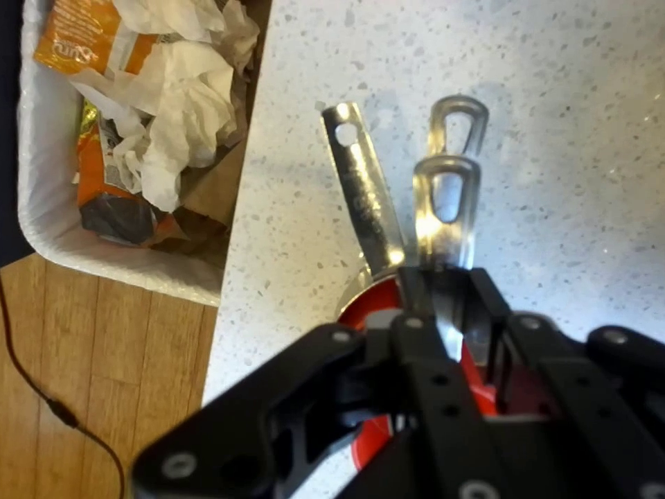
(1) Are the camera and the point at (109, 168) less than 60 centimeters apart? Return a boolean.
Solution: True
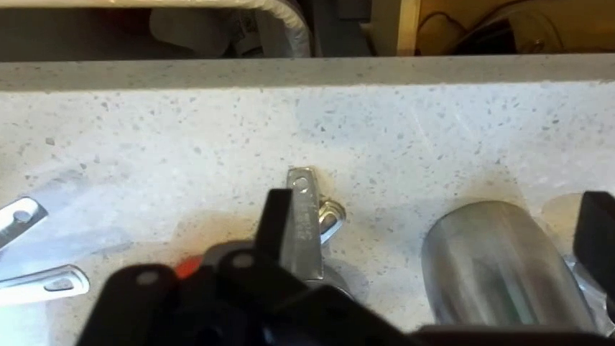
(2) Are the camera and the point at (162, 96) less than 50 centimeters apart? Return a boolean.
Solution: True
